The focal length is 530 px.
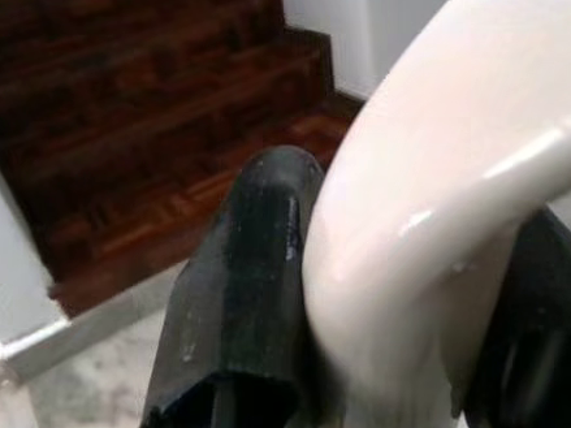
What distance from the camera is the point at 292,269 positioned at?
6.4cm

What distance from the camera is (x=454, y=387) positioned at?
65 millimetres

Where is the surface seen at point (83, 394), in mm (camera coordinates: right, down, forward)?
(-391, 350, 1077)

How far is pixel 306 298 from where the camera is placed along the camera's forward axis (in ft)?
0.204

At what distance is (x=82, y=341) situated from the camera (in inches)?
45.51

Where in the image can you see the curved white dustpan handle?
(500,139)

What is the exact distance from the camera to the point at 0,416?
3.532ft

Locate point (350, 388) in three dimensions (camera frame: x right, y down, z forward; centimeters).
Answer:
(0.8, 2.0, 6.2)

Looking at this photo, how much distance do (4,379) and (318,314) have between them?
1.282 m

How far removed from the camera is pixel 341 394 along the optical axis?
6.3cm

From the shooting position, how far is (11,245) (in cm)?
100.3

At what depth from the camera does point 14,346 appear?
3.597ft
